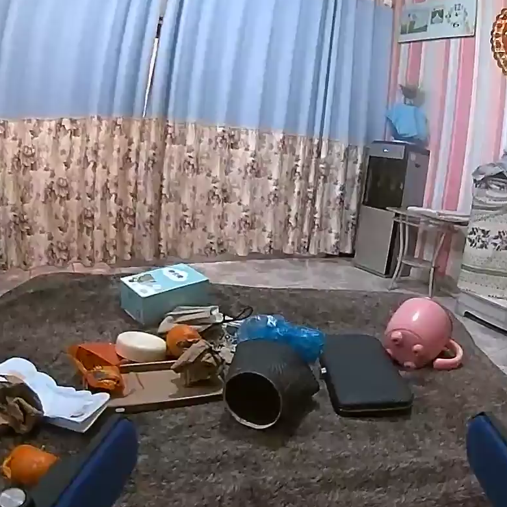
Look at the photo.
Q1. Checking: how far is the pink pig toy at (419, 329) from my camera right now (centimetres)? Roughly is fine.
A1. I'd estimate 47cm.

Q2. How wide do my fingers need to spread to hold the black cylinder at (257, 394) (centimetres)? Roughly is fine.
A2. I'd say 8cm.

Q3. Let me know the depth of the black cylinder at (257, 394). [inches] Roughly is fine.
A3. Somewhere near 14in.

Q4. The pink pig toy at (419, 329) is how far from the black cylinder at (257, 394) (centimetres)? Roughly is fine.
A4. The distance is about 22cm.

